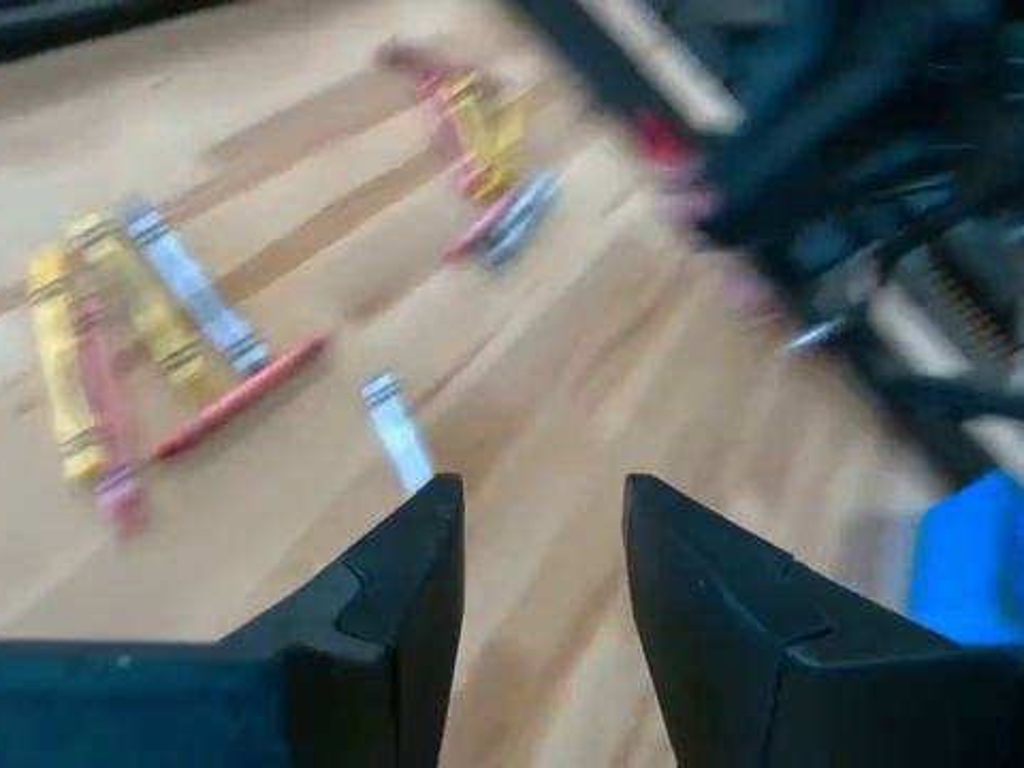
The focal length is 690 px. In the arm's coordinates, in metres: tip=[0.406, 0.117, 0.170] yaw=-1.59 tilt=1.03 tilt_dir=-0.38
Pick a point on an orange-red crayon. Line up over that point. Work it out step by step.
Orange-red crayon: pixel (259, 385)
Spot straight below the gripper: (256, 689)
Offset right in the picture ≈ -0.022 m
Offset up in the picture ≈ 0.114 m
Picture right, in the arm's axes = (cos(yaw), sin(yaw)) = (cos(-1.59), sin(-1.59)) = (-0.019, -1.000)
Picture up, in the arm's axes = (-sin(yaw), cos(yaw)) = (1.000, -0.019)
Move = offset right × picture right + offset up × picture up = -0.022 × (-0.019, -1.000) + 0.114 × (1.000, -0.019) = (0.114, 0.020) m
Goal = tip + move = (0.406, 0.117) + (0.114, 0.020) = (0.520, 0.137) m
Length of the move = √(0.114² + 0.020²) = 0.116 m
Lined up to begin with (within 0.02 m)? 0.116 ≥ 0.02, so no
